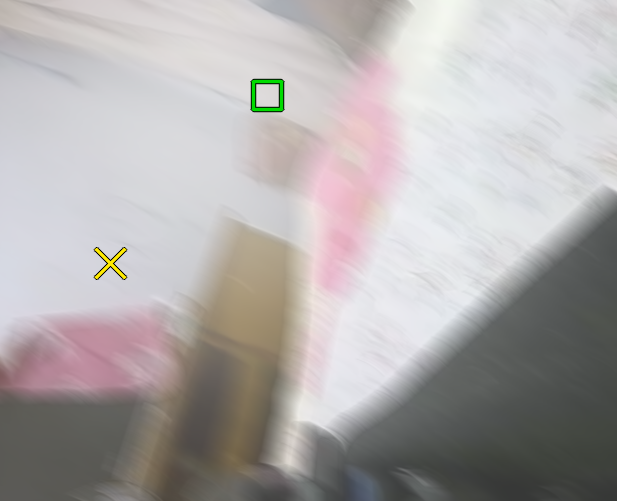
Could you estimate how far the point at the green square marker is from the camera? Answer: 241cm.
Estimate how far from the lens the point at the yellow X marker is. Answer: 207cm.
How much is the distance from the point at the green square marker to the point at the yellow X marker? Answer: 85cm.
